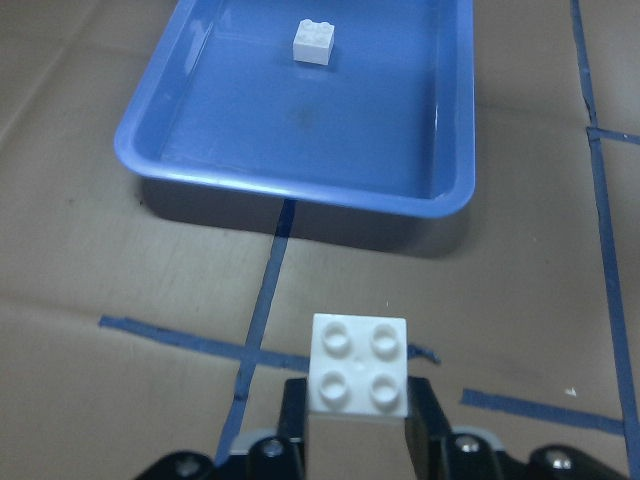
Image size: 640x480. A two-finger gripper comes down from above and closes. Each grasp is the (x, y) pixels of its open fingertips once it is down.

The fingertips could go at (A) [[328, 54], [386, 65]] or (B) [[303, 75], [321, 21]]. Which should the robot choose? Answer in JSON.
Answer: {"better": "B", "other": "finger_hits_object"}

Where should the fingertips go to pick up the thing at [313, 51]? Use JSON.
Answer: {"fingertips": [[286, 42], [342, 52]]}

